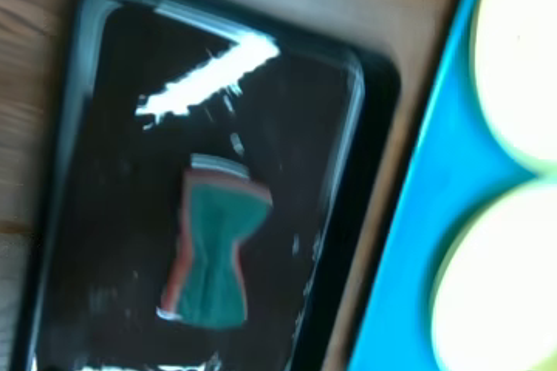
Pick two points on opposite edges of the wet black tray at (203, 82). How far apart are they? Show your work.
True size ≈ 19.4 cm
Edge pixels: (48, 192), (346, 275)
Apparent size = √((346 − 48)² + (275 − 192)²) = 309 px
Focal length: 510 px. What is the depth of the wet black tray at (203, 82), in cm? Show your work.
Distance from the camera = focal length × true size / apparent size = 510 × 19.4 / 309 = 32.0 cm
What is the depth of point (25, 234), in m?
0.294
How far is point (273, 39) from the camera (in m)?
0.304
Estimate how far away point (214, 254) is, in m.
0.305
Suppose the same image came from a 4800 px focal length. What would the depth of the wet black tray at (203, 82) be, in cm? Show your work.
Distance from the camera = focal length × true size / apparent size = 4800 × 19.4 / 309 = 301.4 cm
